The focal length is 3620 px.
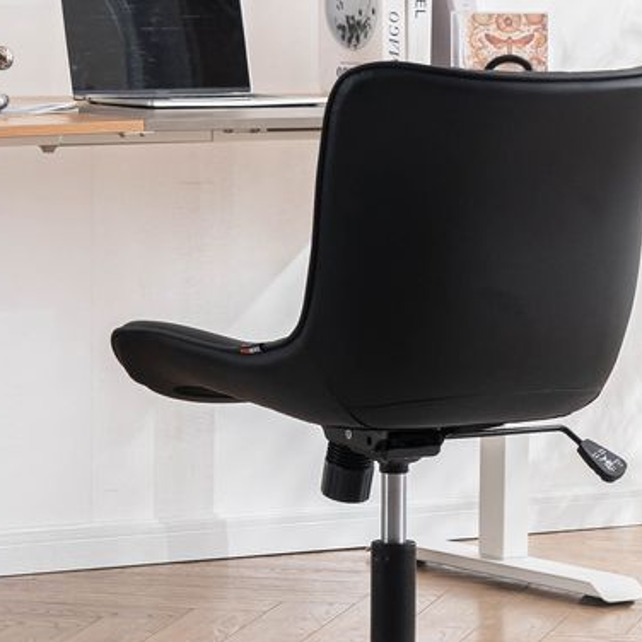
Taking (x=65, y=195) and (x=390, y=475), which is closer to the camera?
(x=390, y=475)

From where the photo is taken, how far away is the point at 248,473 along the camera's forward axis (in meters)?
6.41

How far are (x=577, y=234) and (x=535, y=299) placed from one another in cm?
9

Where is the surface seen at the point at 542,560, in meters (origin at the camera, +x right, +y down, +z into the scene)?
(0.38, 0.41, 6.14)

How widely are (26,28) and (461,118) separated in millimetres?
2459

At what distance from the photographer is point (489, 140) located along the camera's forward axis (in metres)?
3.72

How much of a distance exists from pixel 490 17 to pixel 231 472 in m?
1.12

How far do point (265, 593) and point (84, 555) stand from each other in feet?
1.42

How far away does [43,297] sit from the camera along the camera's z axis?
6.15 meters

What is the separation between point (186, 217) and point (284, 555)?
629 mm

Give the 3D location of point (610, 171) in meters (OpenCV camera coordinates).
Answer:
(0.31, -0.16, 3.92)

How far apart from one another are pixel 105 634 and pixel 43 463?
2.46ft

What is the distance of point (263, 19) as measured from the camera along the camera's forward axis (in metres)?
6.29

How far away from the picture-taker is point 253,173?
635cm

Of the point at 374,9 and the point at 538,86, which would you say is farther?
the point at 374,9

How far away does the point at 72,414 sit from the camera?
6.21 meters

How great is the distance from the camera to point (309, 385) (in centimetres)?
383

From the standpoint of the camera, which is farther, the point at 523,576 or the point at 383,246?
the point at 523,576

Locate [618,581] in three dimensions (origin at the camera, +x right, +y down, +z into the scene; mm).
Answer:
(486, 425, 5894)

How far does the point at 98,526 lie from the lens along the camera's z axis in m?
6.26

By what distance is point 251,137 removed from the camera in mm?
5431
